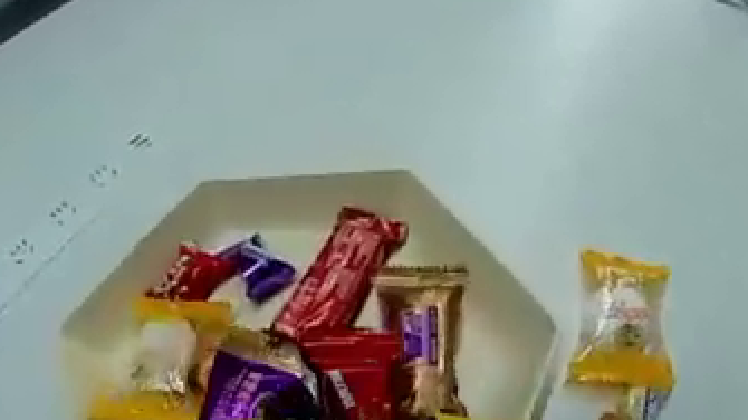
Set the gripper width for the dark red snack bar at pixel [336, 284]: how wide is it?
Looks like 3 cm.

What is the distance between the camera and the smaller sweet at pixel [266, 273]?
Somewhere near 22 cm.

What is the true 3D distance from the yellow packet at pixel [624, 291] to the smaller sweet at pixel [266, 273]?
Straight line: 17 cm.

